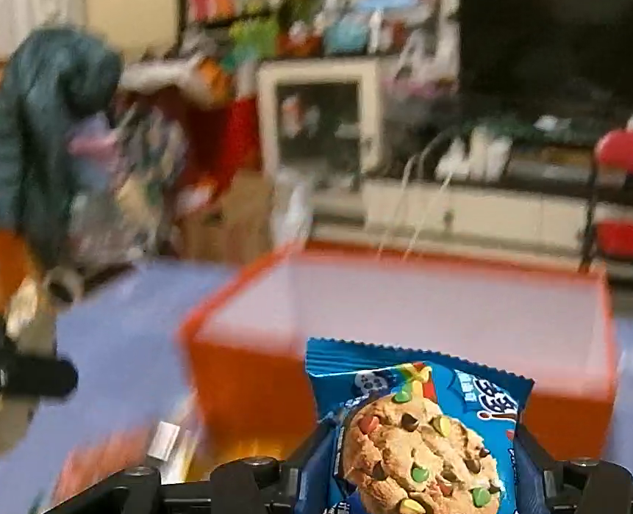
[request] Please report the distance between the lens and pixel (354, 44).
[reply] 1.76 m.
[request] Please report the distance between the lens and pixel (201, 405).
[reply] 0.39 m.
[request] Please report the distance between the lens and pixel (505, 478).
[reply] 0.11 m.
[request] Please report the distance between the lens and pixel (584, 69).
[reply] 1.58 m.
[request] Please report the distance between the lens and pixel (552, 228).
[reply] 1.48 m.
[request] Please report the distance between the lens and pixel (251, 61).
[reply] 1.95 m.
